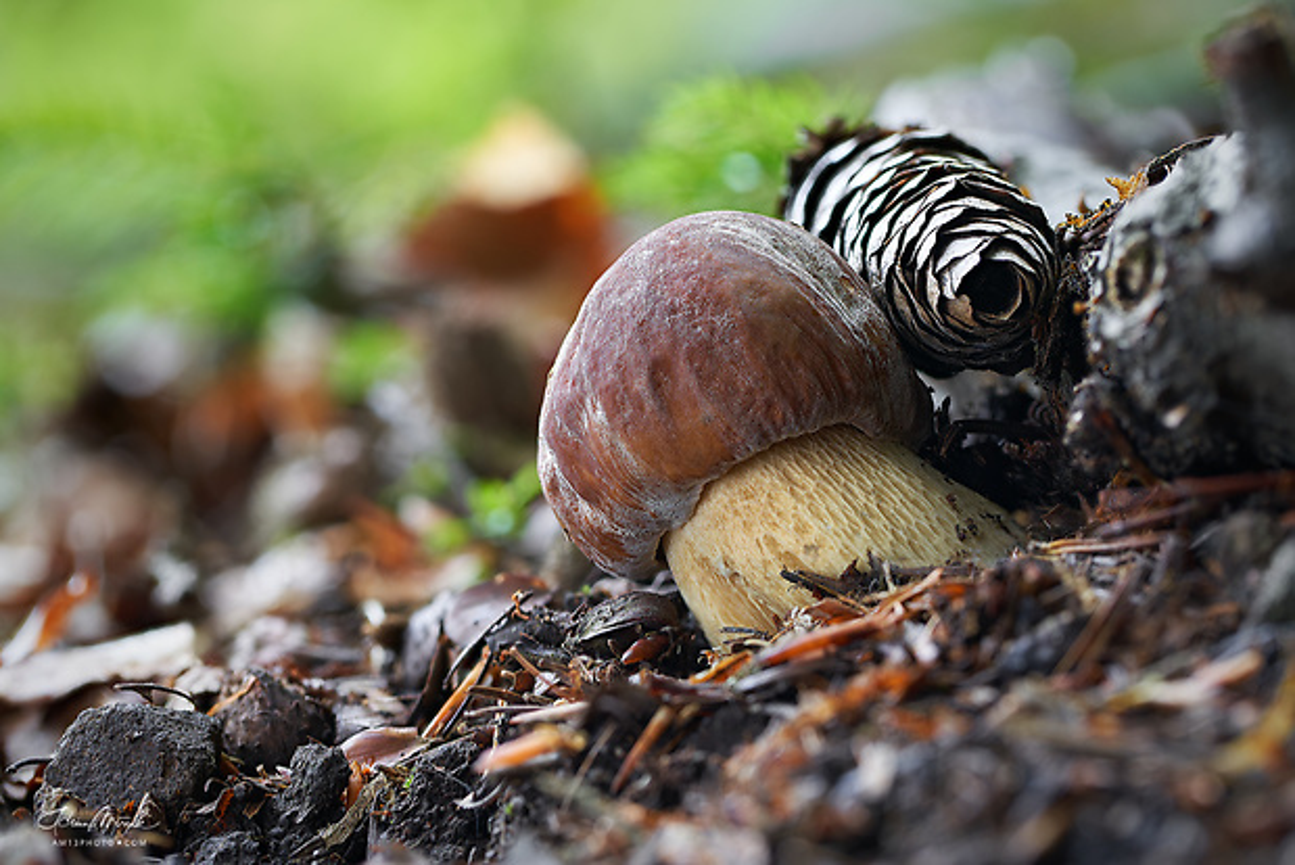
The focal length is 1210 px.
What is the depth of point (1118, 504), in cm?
17.9
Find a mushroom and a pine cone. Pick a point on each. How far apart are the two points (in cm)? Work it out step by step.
Mushroom: pixel (744, 425), depth ≈ 19.2 cm
Pine cone: pixel (932, 241), depth ≈ 20.0 cm
Offset across the image ≈ 4.4 cm
Depth offset = 20.0 - 19.2 = 0.8 cm
Total distance = sqrt(offset across the image^2 + depth offset^2) = sqrt(4.4^2 + 0.8^2) = 4.5 cm
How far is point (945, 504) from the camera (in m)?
0.21
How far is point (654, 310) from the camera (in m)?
0.19
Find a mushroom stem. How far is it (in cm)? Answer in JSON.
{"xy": [823, 527], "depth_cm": 20.1}
